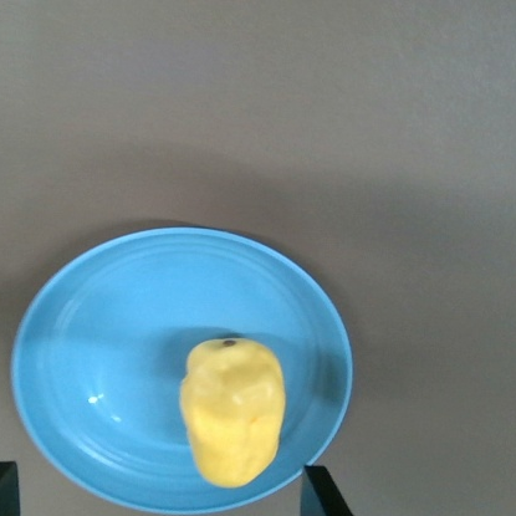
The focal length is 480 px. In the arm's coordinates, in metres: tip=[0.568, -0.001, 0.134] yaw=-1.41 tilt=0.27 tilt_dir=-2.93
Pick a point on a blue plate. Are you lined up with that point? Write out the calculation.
Blue plate: at (111, 328)
Spot straight below the gripper: (171, 318)
Offset right in the image ≈ -0.035 m
Offset up in the image ≈ -0.006 m
Image right, in the arm's axes = (cos(yaw), sin(yaw)) = (cos(-1.41), sin(-1.41)) = (0.160, -0.987)
Image up, in the arm's axes = (-sin(yaw), cos(yaw)) = (0.987, 0.160)
Move = offset right × image right + offset up × image up = -0.035 × (0.160, -0.987) + (-0.006) × (0.987, 0.160) = (-0.012, 0.034) m
Target = tip + move = (0.568, -0.001) + (-0.012, 0.034) = (0.556, 0.033) m
Distance to move = √((-0.012)² + 0.034²) = 0.036 m
Lined up (within 0.02 m)? 0.036 ≥ 0.02, so no
